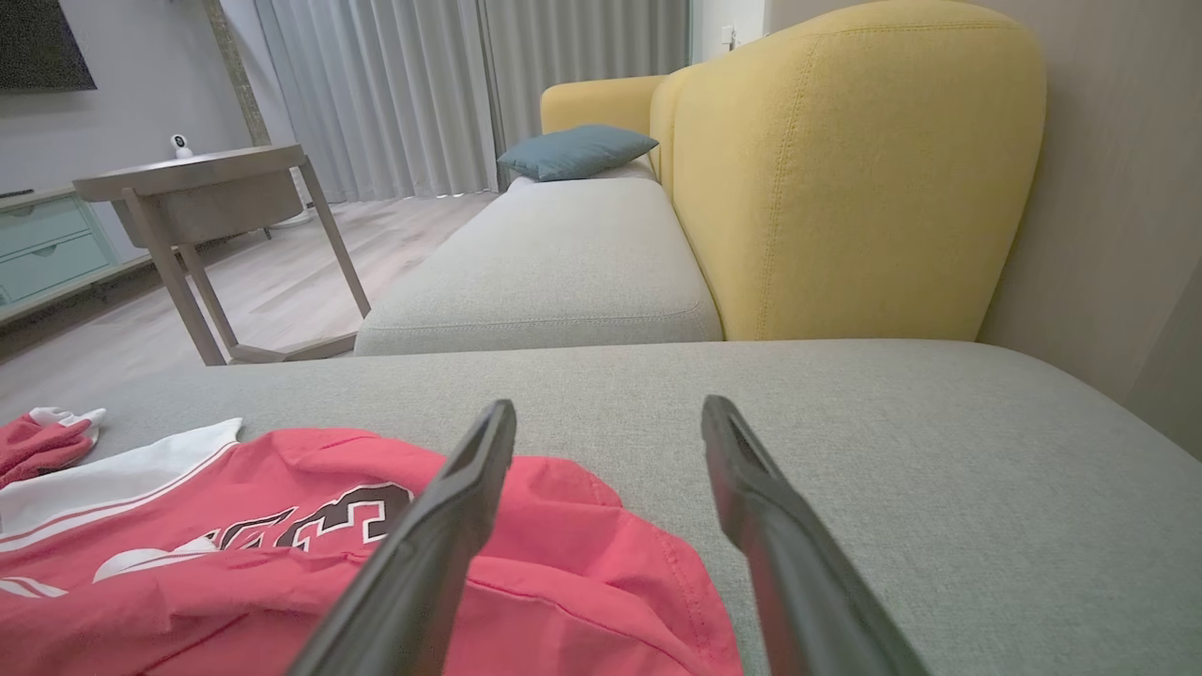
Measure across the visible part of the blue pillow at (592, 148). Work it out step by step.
Actual span ~ 51.7 cm
Opposite edges: (512, 168), (646, 136)
Span in pixels = sqrt((646 - 512)**2 + (168 - 136)**2) = 138 px
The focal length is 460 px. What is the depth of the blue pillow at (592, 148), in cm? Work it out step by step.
Depth = focal length * actual span / span in pixels = 460 * 51.7 / 138 = 172.3 cm
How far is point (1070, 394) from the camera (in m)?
0.381
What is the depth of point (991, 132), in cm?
45.6
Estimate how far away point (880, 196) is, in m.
0.493
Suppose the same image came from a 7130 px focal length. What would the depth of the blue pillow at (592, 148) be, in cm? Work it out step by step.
Depth = focal length * actual span / span in pixels = 7130 * 51.7 / 138 = 2671.2 cm
